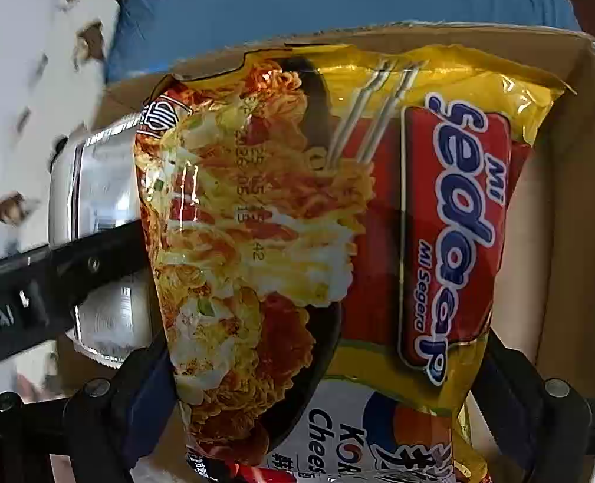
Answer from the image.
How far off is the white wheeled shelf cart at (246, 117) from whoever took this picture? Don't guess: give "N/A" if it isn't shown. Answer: N/A
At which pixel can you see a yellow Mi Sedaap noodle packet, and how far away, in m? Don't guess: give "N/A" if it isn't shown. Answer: (329, 250), 0.076m
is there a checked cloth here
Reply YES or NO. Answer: NO
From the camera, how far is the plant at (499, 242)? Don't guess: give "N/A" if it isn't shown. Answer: N/A
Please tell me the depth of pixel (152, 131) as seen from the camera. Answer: Maybe 0.085m.
